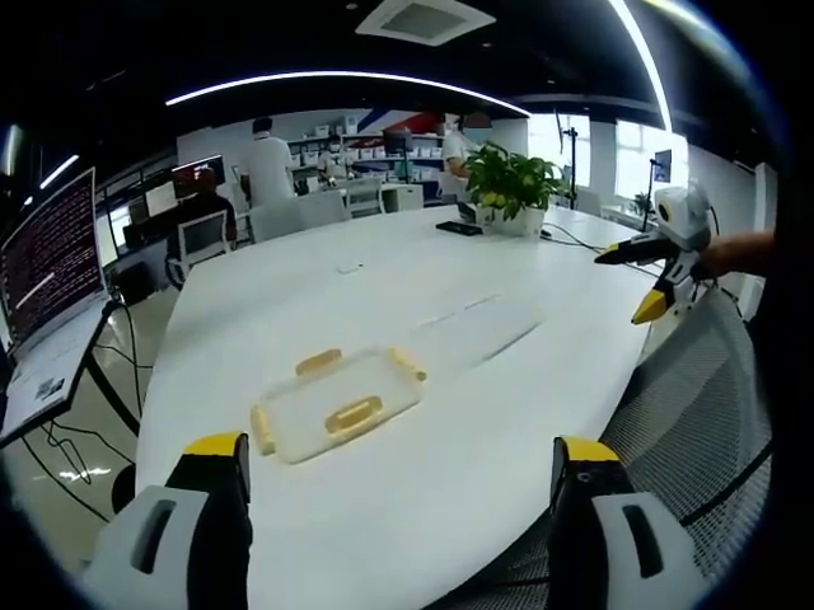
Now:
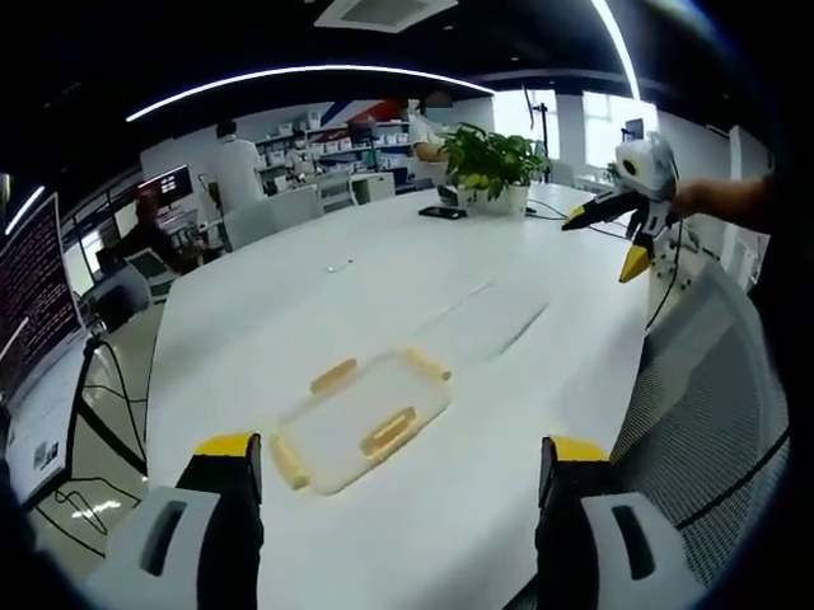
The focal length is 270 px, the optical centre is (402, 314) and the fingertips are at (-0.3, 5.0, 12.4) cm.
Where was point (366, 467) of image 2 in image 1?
[330, 444]
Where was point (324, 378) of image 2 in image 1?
[308, 362]
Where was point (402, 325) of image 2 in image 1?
[392, 327]
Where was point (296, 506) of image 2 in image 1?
[263, 469]
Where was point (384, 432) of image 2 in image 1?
[348, 414]
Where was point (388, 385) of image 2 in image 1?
[367, 378]
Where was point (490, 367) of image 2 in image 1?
[469, 374]
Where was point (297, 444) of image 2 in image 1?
[274, 417]
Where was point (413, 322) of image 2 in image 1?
[404, 325]
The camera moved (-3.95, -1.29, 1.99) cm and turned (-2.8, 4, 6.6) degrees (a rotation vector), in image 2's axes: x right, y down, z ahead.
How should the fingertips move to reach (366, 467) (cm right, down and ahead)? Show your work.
Same point in image 1: (330, 444)
Lens distortion: too large to triangulate
Depth by eye: about 21.2 cm
Right of the camera: about -3.2 cm
Down from the camera: about 13.7 cm
Offset = (right, down, depth) - fingertips = (-3.2, 13.7, 21.2) - (-0.3, 5.0, 12.4) = (-2.9, 8.7, 8.8) cm
Would the fingertips close on that exact spot? no
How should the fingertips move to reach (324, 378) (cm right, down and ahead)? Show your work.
Same point in image 1: (308, 362)
Lens distortion: small
Corrected for the turn = (308, 362) rotated by (2.8, -4, -6.6) degrees = (293, 361)
Parallax in x = 293 - 324 = -31 px
Pixels from centre = 293 - 402 = -109 px
Depth = (focal length * move right - pixels from centre * move ahead) / parallax = (270 * (-3.95) - (-109) * 1.99) / (-31) = (-1066.5 - (-216.91)) / (-31) = -849.59 / (-31) = 27.4 cm
Right of the camera: about -8.3 cm
Down from the camera: about 6.9 cm
Offset = (right, down, depth) - fingertips = (-8.3, 6.9, 27.4) - (-0.3, 5.0, 12.4) = (-8.0, 1.9, 15.0) cm
Would the fingertips close on that exact spot? no
